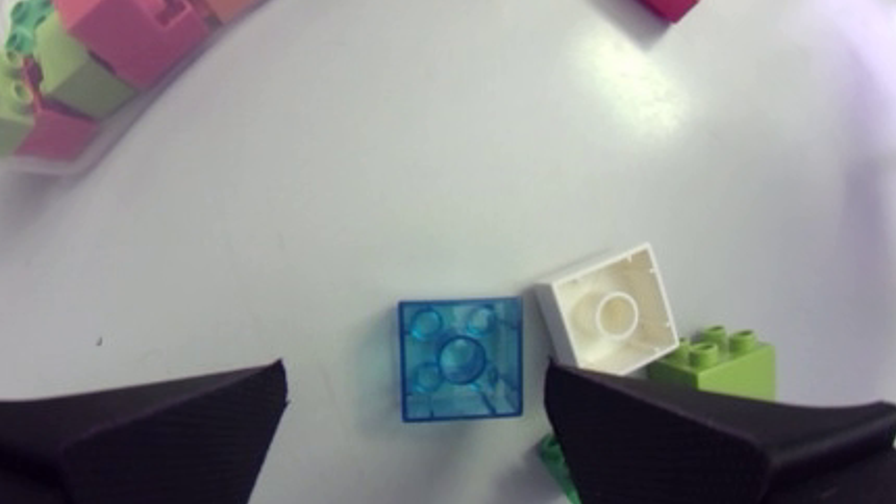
> Assess: is the translucent blue brick at pixel [459, 332] narrow enough for a finger spread of 58 millimetres?
yep
> Image-space vertical direction needed to move the lime green brick at pixel [722, 363] onto the lime-green brick at pixel [80, 82]: up or down?
up
> If the lime-green brick at pixel [80, 82] were picked up and set down at the lime green brick at pixel [722, 363], which way would it have moved across the image: left or right?
right
